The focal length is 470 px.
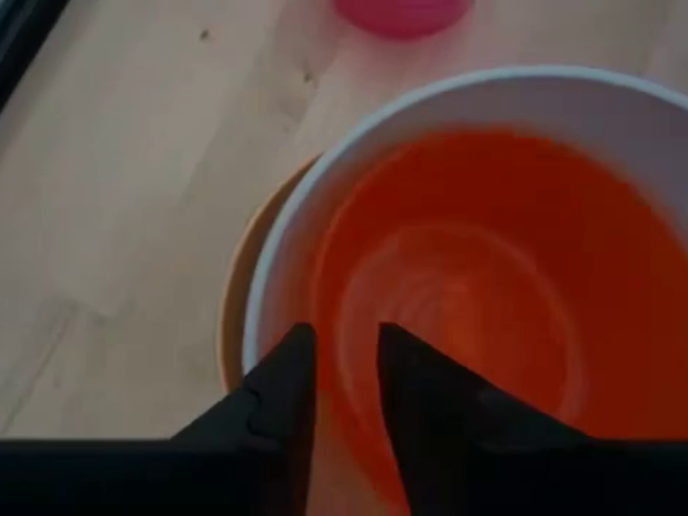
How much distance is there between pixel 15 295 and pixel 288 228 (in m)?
0.224

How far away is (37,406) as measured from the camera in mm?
246

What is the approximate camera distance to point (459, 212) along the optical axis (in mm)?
162

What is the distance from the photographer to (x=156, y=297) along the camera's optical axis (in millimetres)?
257

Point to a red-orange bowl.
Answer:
(522, 310)

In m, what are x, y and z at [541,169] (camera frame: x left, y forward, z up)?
(-0.060, 0.148, 0.027)

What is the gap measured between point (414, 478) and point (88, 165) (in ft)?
0.861

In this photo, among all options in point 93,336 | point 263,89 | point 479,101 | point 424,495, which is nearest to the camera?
point 424,495

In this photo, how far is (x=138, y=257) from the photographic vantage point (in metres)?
0.259

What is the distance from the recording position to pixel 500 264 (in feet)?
0.549

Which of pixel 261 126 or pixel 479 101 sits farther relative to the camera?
pixel 261 126

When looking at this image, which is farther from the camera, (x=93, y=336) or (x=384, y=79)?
(x=384, y=79)

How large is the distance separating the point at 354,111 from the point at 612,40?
163 mm

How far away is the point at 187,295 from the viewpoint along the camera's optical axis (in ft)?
0.847

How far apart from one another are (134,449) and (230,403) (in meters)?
0.033

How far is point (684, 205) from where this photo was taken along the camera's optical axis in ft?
0.452

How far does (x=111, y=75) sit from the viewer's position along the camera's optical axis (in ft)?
0.893

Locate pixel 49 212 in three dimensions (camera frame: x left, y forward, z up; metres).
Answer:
(0.173, 0.259, 0.027)
